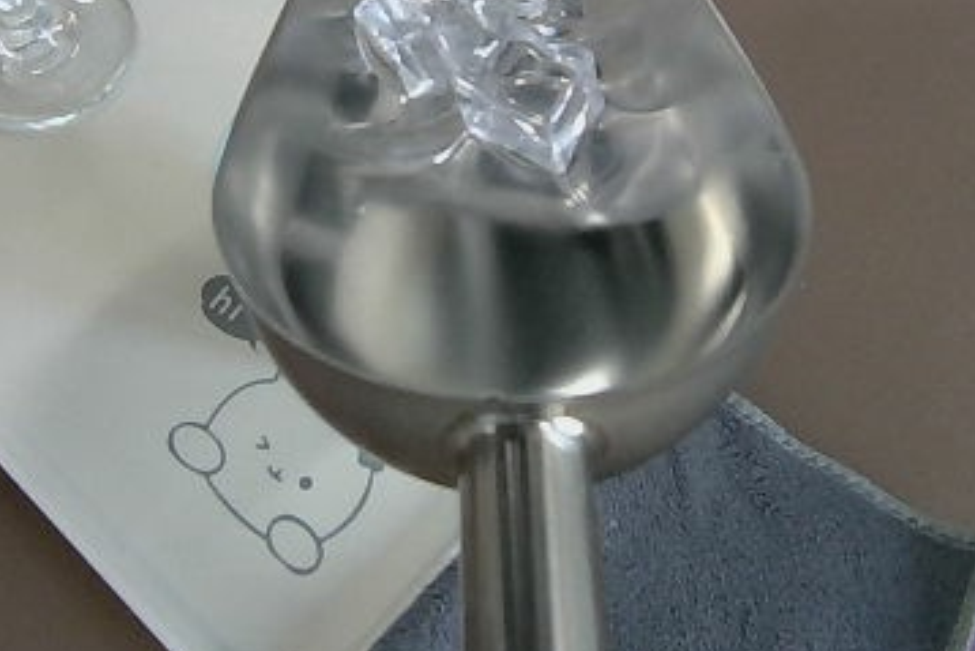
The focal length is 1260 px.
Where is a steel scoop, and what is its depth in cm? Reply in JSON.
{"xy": [518, 330], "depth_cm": 15.8}
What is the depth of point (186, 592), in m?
0.344
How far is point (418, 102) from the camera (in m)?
0.185
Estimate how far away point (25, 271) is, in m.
0.400
